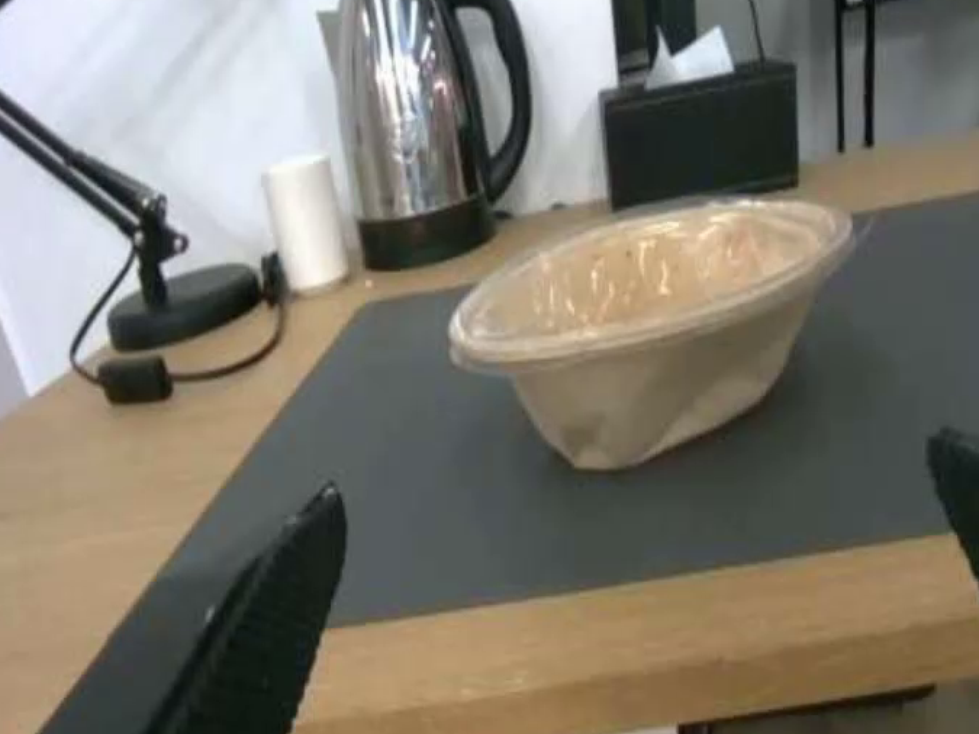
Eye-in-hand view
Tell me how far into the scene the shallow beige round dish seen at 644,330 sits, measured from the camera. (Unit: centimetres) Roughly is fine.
Approximately 28 cm.
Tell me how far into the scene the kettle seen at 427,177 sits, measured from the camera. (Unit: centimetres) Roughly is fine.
Approximately 71 cm.
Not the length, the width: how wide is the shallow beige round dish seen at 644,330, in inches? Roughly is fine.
The shallow beige round dish seen at 644,330: about 7 in.
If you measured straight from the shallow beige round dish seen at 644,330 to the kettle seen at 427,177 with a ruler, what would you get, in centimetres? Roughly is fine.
Straight line: 49 cm.
